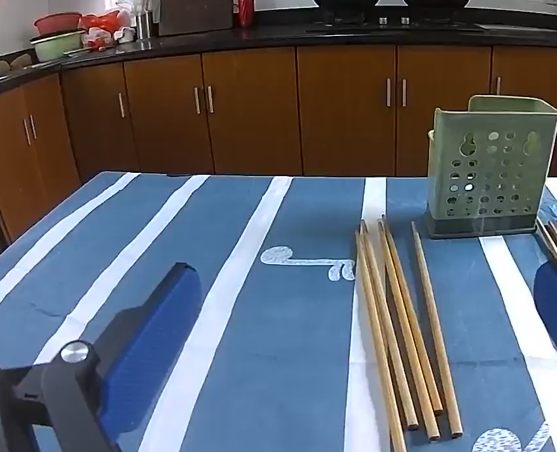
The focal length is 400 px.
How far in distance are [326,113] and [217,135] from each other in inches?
18.06

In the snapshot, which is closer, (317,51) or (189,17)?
(317,51)

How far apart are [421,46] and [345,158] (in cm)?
53.7

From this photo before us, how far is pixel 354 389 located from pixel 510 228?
0.873ft

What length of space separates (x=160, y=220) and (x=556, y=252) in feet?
1.517

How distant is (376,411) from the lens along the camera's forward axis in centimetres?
24.4

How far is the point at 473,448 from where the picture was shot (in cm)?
20.2

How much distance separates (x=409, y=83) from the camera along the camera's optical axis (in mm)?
1379

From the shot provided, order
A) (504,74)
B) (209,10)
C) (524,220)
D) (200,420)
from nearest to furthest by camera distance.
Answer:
(200,420) < (524,220) < (504,74) < (209,10)

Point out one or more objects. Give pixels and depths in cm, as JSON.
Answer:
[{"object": "seemingly empty green holder", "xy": [486, 167], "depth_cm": 35.7}, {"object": "tablecloth", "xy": [241, 382], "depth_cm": 28.1}]

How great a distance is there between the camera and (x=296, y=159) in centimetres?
161.6

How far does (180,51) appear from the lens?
4.818 ft

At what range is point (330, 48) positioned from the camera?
136.4 centimetres

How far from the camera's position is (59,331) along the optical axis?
0.331 m

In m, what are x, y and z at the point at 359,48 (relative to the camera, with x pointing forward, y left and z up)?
(1.345, -0.283, 0.648)

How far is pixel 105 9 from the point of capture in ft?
6.493

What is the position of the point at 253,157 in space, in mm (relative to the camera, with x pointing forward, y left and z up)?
(1643, 108, 278)

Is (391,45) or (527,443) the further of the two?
(391,45)
